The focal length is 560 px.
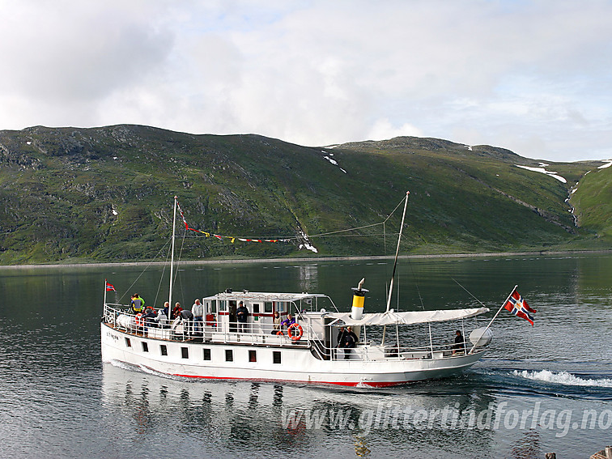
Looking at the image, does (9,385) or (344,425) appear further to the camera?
(9,385)

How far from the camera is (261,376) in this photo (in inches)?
1632

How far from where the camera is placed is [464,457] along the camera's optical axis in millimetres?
28419

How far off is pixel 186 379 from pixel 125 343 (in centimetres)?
758

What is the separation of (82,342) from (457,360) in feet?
129

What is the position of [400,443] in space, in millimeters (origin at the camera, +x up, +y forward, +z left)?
(-11697, 30451, -5156)

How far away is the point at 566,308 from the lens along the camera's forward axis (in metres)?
76.5

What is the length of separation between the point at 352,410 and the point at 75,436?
657 inches

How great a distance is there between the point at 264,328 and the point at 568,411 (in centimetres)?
2166

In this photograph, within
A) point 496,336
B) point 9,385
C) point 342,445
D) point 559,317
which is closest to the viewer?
point 342,445

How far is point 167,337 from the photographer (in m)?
44.7

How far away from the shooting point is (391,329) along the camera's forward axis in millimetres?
61630

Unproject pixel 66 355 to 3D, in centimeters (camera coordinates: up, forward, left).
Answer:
(-1193, 5272, 2257)

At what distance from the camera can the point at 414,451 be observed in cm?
2935

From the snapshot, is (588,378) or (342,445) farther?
(588,378)

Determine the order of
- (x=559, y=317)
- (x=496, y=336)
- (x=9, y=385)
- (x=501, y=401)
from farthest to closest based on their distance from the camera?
(x=559, y=317) > (x=496, y=336) > (x=9, y=385) > (x=501, y=401)

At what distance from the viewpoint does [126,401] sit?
1531 inches

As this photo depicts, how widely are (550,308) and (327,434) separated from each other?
181 feet

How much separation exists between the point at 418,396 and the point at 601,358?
19899 millimetres

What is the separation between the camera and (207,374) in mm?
42853

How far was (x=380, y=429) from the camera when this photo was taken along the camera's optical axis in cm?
3247

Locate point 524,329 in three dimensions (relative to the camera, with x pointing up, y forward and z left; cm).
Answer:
(-1115, 6167, -2428)

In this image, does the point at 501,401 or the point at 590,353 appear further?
the point at 590,353
